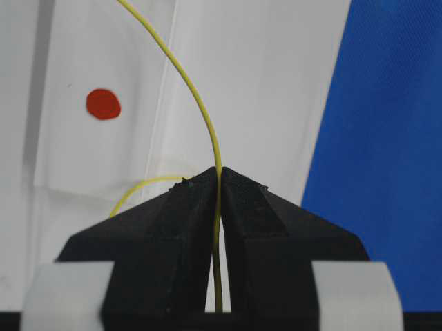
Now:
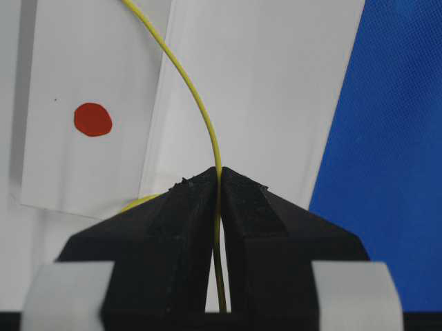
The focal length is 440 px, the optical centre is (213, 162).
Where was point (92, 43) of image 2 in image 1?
[103, 32]
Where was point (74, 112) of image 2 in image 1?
[87, 96]
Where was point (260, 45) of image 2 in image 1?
[257, 38]
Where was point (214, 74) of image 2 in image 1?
[215, 64]
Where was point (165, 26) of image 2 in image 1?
[171, 18]
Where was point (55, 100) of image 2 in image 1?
[69, 85]
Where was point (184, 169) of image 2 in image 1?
[187, 155]
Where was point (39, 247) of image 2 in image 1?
[49, 228]
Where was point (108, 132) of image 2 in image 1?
[117, 115]
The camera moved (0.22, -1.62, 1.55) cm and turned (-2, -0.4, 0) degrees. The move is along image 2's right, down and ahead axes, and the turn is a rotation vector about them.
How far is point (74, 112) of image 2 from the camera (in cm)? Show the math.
In image 1: (87, 96)
Lens distortion: small
Without the rotation = (87, 96) rotated by (2, 0.4, 0) degrees = (90, 80)
Disparity in y = 80 - 112 = -32 px
Pixels from centre = 80 - 162 = -82 px
Depth = (focal length · move down - pixels from centre · move ahead) / disparity = (440 · (-1.62) - (-82) · 1.55) / (-32) = (-712.8 - (-127.1)) / (-32) = -585.7 / (-32) = 18.3 cm
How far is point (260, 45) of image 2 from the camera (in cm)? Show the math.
In image 1: (257, 38)
Lens distortion: small
Without the rotation = (257, 38) rotated by (2, 0.4, 0) degrees = (261, 21)
Disparity in y = 21 - 45 = -24 px
Pixels from centre = 21 - 162 = -141 px
Depth = (focal length · move down - pixels from centre · move ahead) / disparity = (440 · (-1.62) - (-141) · 1.55) / (-24) = (-712.8 - (-218.55)) / (-24) = -494.25 / (-24) = 20.6 cm
